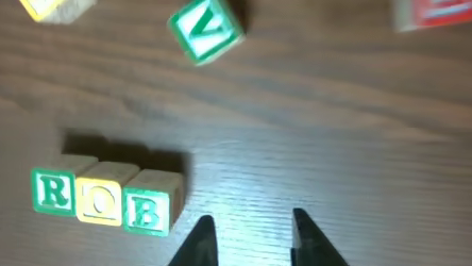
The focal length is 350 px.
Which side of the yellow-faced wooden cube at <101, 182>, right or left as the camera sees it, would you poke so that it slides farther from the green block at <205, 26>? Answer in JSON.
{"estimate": "right"}
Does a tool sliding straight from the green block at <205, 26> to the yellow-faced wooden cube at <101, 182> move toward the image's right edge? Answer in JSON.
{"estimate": "no"}
